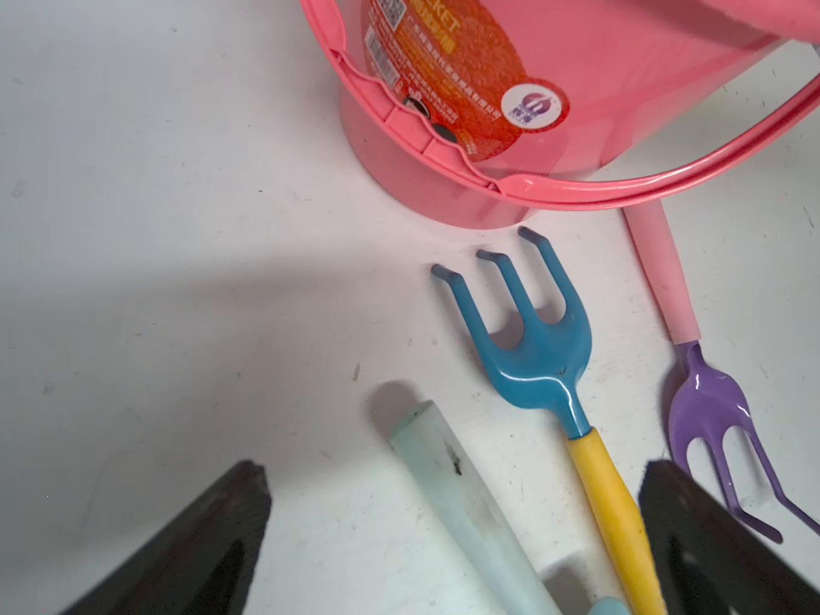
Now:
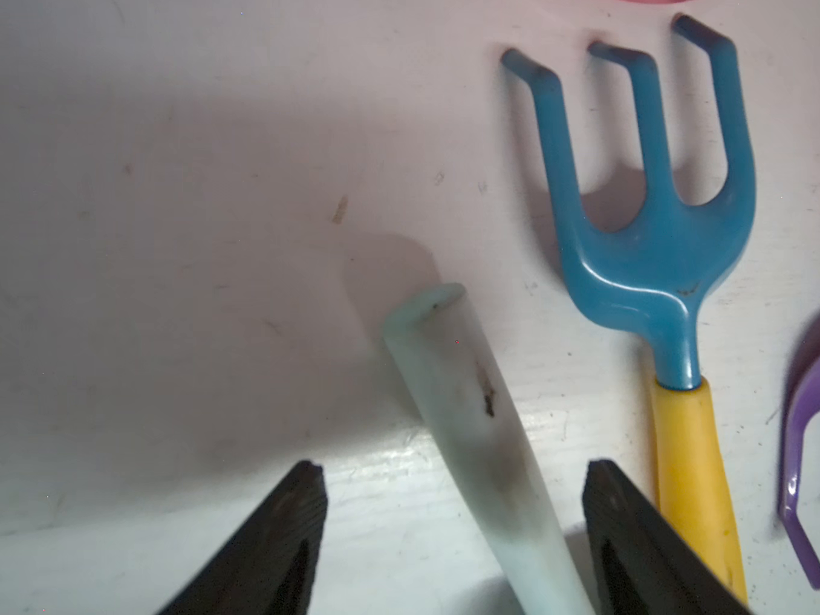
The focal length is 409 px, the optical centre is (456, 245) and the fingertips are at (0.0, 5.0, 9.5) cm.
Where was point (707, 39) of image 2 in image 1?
[533, 239]
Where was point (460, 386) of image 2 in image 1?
[437, 459]
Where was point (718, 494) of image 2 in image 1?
[626, 504]
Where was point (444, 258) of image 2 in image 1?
[421, 388]
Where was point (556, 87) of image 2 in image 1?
[460, 279]
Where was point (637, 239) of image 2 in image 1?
[525, 349]
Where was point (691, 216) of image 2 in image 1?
[552, 329]
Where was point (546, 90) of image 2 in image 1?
[456, 282]
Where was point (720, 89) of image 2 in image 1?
[546, 261]
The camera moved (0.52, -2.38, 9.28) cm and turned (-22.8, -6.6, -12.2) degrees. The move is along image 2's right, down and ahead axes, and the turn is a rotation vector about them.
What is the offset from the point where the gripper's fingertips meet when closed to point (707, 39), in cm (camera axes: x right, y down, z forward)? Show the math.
Match in image 1: (533, 239)
Lens distortion: small
Without the rotation = (533, 239) rotated by (22.8, 6.6, 12.2) degrees = (610, 89)
Parallax in x = 610 − 707 = -97 px
Pixels from centre = 610 − 456 = 154 px
Depth = (focal length × move right − pixels from centre × move ahead) ÷ parallax = (409 × 0.52 − 154 × 9.28) ÷ (-97) = (212.68 − 1429.12) ÷ (-97) = -1216.44 ÷ (-97) = 12.5 cm
Right of the camera ≈ 7.6 cm
Down from the camera ≈ -6.0 cm
Offset = (right, down, depth) − fingertips = (7.6, -6.0, 12.5) − (0.0, 5.0, 9.5) = (7.6, -11.0, 3.0) cm
Between the fingers? no
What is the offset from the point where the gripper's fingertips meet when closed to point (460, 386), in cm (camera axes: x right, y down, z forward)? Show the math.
Match in image 1: (437, 459)
Lens distortion: small, but non-square pixels can throw off triangulation
Depth by eye ≈ 9.9 cm
Right of the camera ≈ 0.1 cm
Down from the camera ≈ 3.2 cm
Offset = (right, down, depth) − fingertips = (0.1, 3.2, 9.9) − (0.0, 5.0, 9.5) = (0.1, -1.8, 0.4) cm
Between the fingers? maybe
